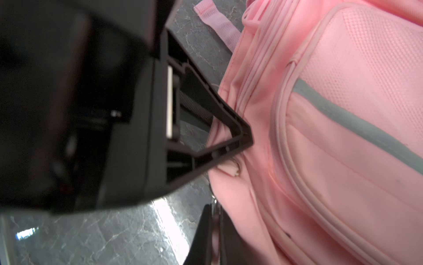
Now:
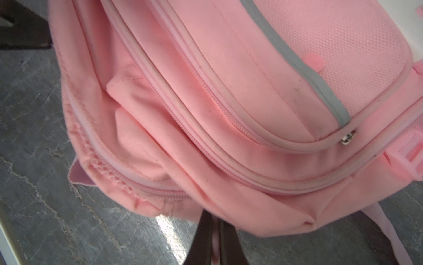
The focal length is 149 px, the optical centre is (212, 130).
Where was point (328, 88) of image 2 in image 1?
out of view
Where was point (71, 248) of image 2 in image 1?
out of view
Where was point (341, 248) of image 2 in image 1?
out of view
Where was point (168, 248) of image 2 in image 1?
out of view
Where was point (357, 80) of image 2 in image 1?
out of view
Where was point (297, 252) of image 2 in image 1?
out of view
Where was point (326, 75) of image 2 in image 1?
out of view
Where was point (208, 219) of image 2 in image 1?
on the gripper
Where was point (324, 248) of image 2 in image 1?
out of view
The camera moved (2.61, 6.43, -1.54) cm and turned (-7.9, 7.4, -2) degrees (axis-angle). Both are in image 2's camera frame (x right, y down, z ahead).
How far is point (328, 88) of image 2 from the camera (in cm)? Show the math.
Match in image 1: out of view, so can't triangulate
Depth by eye ≈ 10.2 cm
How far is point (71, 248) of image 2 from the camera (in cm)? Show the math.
Match in image 1: out of view, so can't triangulate
Depth by eye ≈ 13.7 cm
